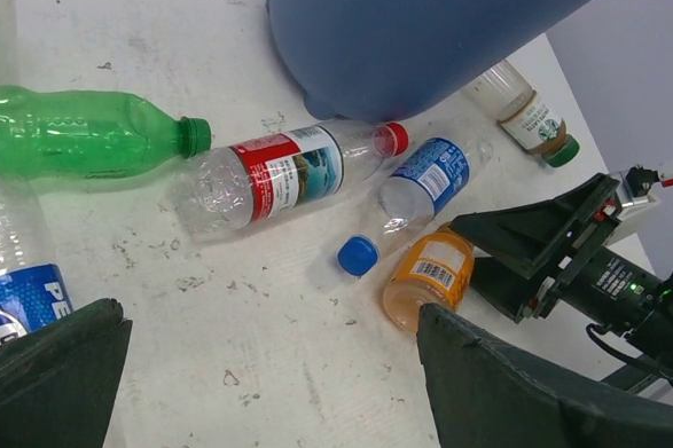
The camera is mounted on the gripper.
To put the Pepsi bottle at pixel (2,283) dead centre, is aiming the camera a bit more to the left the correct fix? yes
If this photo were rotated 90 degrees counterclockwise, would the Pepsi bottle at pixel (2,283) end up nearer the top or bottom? bottom
